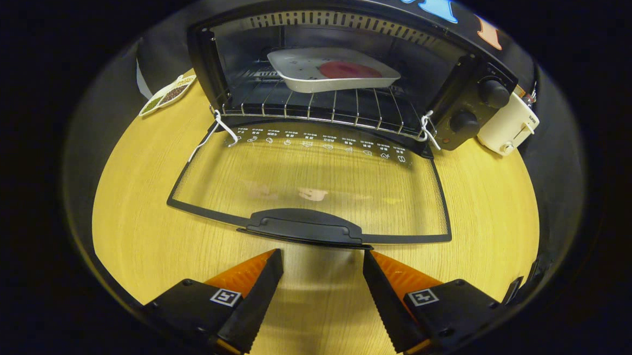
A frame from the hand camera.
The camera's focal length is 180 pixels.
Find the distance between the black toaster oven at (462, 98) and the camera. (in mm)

Its depth is about 114 millimetres.

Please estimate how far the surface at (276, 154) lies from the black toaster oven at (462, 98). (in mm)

Looks like 219 millimetres.

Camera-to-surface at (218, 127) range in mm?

Close to 161 millimetres.

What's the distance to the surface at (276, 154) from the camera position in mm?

I'd estimate 200 millimetres.

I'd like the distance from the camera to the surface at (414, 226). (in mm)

About 164 millimetres.

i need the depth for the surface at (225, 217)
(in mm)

Depth: 115 millimetres.

